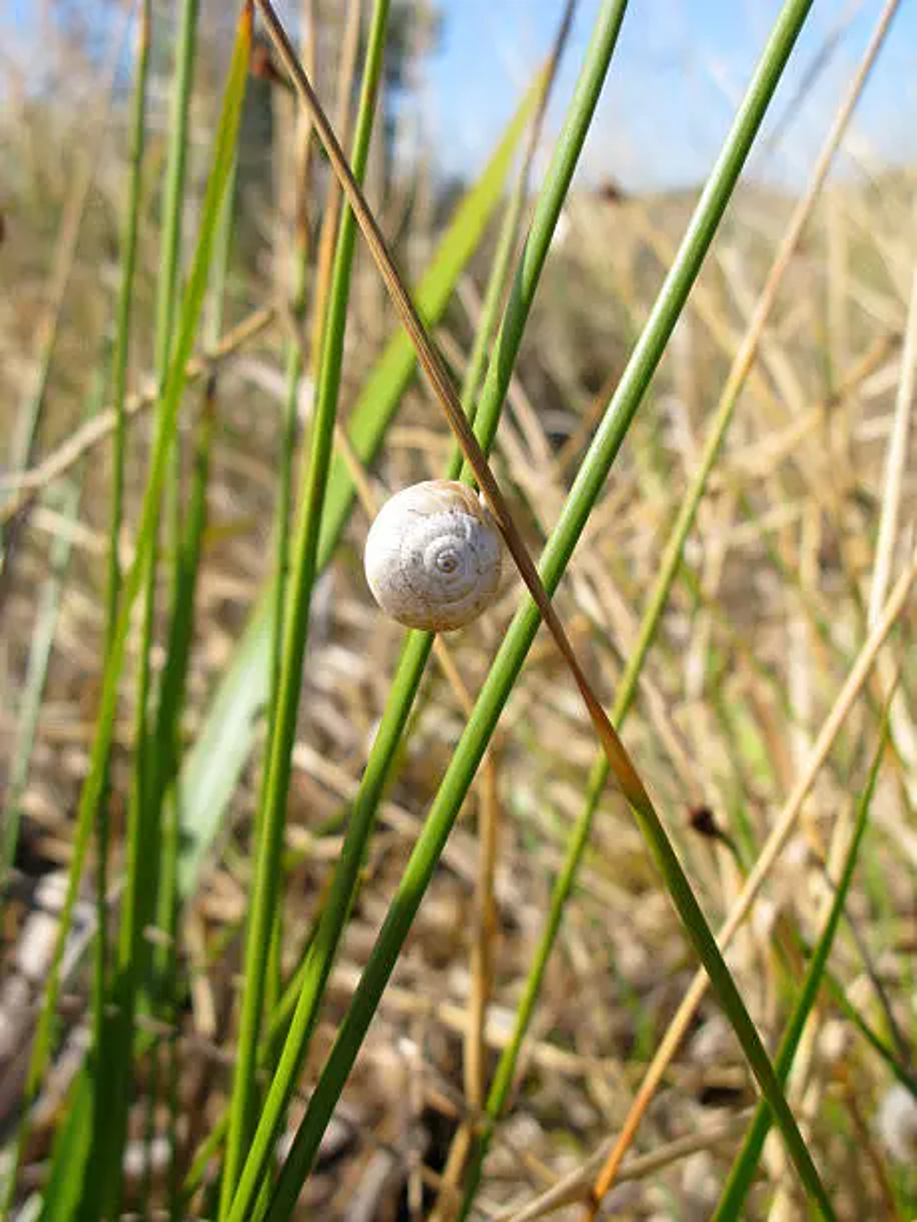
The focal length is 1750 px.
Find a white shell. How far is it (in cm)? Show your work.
Pixel: (434, 556)
Edge pixels: (432, 629), (436, 480)
Span in the image = √((436 − 432)² + (629 − 480)²) = 149 px
Physical span ≈ 1.2 cm
Depth = focal length × physical span / span in the image = 1750 × 1.2 / 149 = 14.1 cm
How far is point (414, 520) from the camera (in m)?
0.141
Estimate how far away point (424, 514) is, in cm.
14.1
